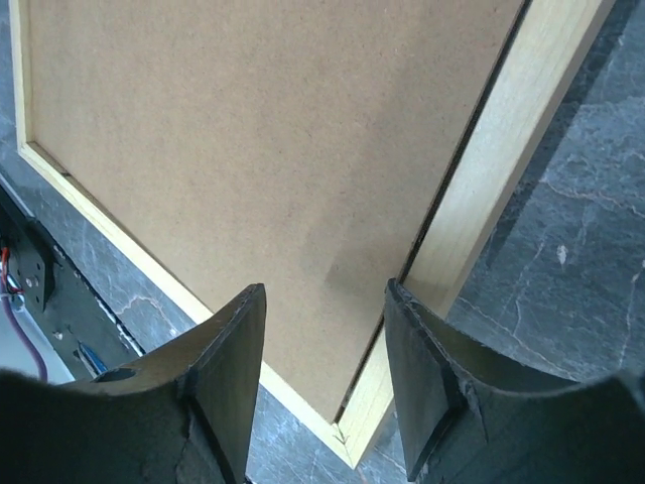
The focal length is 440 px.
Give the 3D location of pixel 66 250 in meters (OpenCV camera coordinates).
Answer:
(-0.211, 0.007, 0.359)

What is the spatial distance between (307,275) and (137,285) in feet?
0.539

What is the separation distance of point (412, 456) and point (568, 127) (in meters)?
0.097

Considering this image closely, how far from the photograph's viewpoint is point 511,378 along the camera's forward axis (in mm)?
69

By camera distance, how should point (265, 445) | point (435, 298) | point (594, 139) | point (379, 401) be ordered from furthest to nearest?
point (265, 445), point (379, 401), point (435, 298), point (594, 139)

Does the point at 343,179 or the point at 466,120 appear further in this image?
the point at 343,179

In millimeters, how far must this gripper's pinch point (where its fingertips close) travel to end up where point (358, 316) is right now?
31

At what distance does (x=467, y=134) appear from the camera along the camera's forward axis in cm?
13.2

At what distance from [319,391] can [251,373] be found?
9.0 centimetres

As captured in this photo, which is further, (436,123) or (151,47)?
(151,47)

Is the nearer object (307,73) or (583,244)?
(583,244)

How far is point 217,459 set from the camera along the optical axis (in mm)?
82

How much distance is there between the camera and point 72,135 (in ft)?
0.941

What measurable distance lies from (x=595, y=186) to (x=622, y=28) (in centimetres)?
4.0

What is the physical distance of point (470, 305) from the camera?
0.497 feet

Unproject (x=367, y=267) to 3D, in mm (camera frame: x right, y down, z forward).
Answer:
(17, 10, 166)

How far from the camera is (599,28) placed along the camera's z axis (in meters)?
0.110

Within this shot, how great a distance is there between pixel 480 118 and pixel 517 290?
0.185 ft

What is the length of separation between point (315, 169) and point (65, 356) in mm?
355

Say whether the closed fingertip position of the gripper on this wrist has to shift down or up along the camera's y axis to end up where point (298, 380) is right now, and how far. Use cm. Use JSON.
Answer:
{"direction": "down", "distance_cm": 4.8}

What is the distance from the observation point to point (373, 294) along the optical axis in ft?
0.551

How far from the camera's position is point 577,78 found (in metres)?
0.117

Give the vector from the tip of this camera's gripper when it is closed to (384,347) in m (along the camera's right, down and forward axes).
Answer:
(0.023, 0.024, 0.019)

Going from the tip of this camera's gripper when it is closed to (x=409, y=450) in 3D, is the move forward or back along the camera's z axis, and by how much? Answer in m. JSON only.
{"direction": "back", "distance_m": 0.048}

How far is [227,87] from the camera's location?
0.616ft

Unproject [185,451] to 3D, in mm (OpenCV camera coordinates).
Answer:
(-21, 31, 65)

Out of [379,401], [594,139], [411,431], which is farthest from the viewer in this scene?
[379,401]
